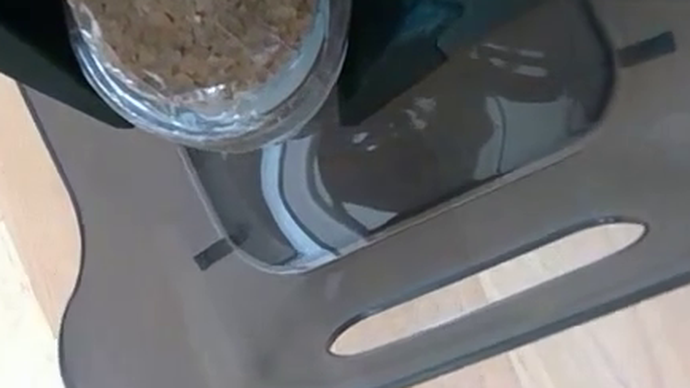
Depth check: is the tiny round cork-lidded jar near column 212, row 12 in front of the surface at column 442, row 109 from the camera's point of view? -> yes
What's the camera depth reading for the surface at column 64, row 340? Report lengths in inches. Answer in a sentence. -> Measured from the camera, the surface at column 64, row 340 is 6.8 in away.
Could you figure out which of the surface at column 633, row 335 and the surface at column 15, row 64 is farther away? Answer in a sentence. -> Given the surface at column 633, row 335 and the surface at column 15, row 64, the farther one from the lens is the surface at column 633, row 335.
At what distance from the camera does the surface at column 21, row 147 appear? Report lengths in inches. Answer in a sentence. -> Along the camera's viewing axis, the surface at column 21, row 147 is 6.6 in out.
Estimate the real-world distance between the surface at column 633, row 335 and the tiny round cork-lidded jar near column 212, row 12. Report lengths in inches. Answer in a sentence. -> The surface at column 633, row 335 and the tiny round cork-lidded jar near column 212, row 12 sit about 5.8 in from each other.
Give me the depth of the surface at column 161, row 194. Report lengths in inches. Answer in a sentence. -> The surface at column 161, row 194 sits 6.4 in from the camera.
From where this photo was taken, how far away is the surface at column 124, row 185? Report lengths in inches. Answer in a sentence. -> The range from the camera to the surface at column 124, row 185 is 6.4 in.
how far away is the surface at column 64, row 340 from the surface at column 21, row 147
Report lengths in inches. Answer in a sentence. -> The distance from the surface at column 21, row 147 to the surface at column 64, row 340 is 2.8 in.
